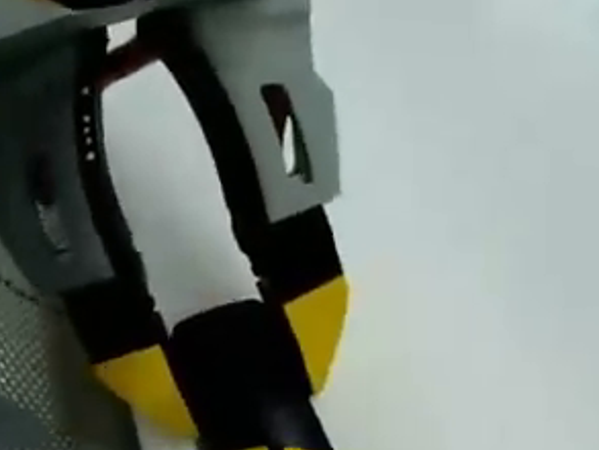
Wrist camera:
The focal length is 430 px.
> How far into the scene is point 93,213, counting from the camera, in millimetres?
97 millimetres.
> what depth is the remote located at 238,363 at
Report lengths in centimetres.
14.0 centimetres.
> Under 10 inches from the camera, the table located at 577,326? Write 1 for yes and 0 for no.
1
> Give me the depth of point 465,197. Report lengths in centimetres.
20.6 centimetres.
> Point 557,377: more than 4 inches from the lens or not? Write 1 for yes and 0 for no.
1
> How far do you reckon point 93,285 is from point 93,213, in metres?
0.020 metres.
